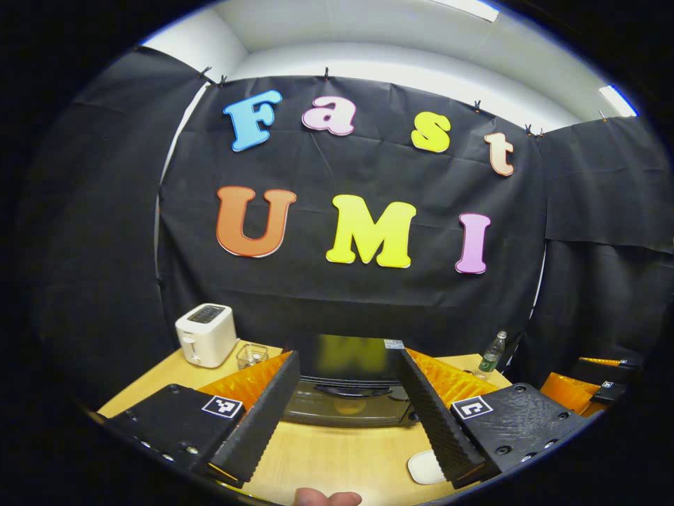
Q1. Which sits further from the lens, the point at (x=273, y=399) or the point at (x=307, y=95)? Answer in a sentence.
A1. Between the point at (x=307, y=95) and the point at (x=273, y=399), the greater distance from the camera belongs to the point at (x=307, y=95).

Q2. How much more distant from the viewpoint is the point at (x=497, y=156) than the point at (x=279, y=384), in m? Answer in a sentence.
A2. The distance from the camera to the point at (x=497, y=156) exceeds that to the point at (x=279, y=384) by 0.641 m.

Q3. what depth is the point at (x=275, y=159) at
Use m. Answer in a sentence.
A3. From the lens, the point at (x=275, y=159) is about 0.795 m away.

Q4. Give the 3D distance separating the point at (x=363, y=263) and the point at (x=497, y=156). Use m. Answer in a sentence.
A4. A string stretched from the point at (x=363, y=263) to the point at (x=497, y=156) would measure 0.841 m.

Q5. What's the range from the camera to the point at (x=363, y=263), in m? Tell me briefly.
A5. The point at (x=363, y=263) sits 0.821 m from the camera.

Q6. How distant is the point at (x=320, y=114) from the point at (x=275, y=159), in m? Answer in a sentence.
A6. The distance separating the point at (x=275, y=159) and the point at (x=320, y=114) is roughly 0.298 m.

